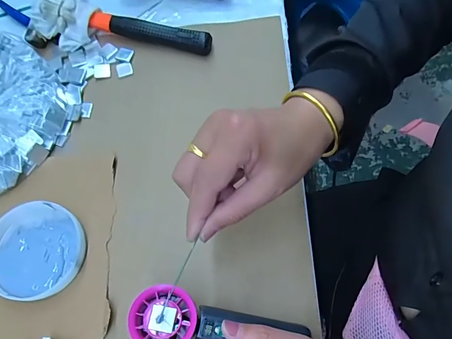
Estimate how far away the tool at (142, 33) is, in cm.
44.7
